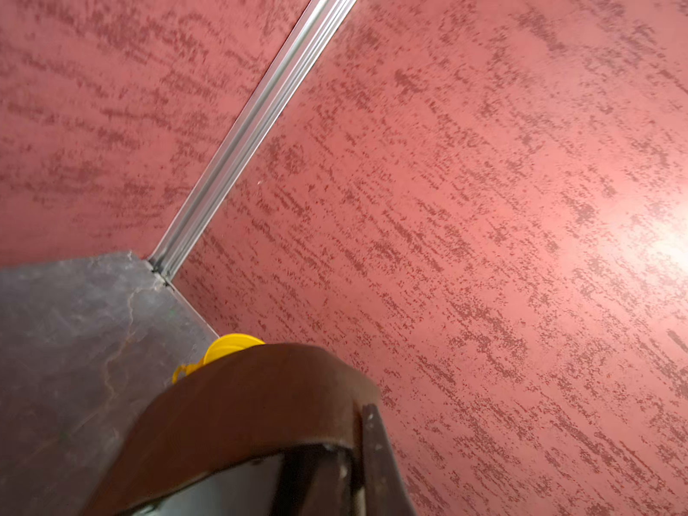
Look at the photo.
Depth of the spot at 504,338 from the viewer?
approx. 0.397 m
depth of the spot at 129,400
approx. 0.316 m
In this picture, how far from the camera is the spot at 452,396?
approx. 0.426 m
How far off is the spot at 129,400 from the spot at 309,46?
approx. 0.458 m
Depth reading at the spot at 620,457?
approx. 0.374 m
